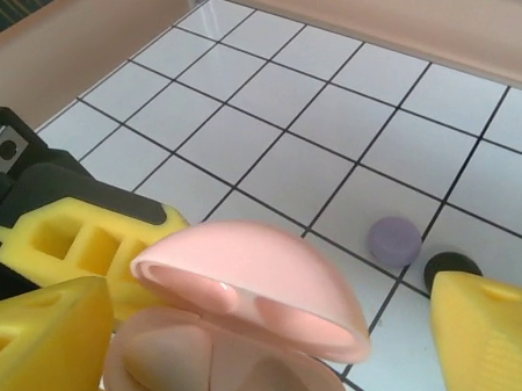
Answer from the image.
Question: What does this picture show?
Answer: A robot gripper with yellow fingers is over a white tiled surface with dark grid lines, where there is an open pink case with a rounded lid and two small round objects, one lilac and one black.

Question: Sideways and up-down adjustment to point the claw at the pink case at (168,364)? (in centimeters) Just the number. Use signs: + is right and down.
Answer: [-2.0, +0.8]

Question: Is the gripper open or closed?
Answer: The gripper is open.

